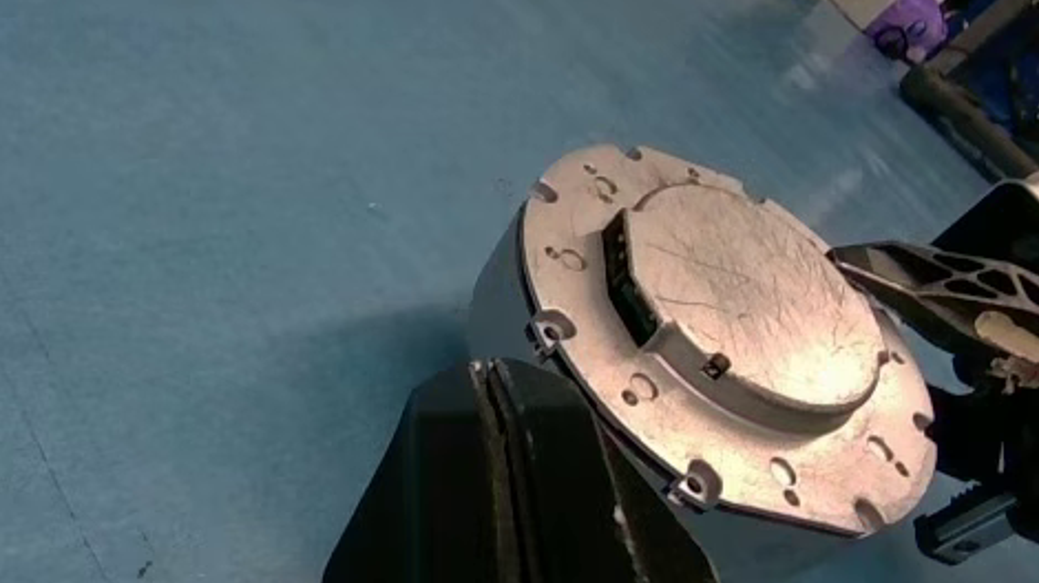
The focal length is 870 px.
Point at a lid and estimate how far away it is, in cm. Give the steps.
Location: (726, 323)
Edges: (554, 164), (892, 524)
Apparent size = sqrt((892 - 554)^2 + (524 - 164)^2) = 494 px
True size: about 8.8 cm
Distance from the camera = focal length * true size / apparent size = 870 * 8.8 / 494 = 15.5 cm
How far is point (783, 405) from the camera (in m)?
0.142
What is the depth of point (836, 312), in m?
0.166
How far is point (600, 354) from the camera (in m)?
0.136
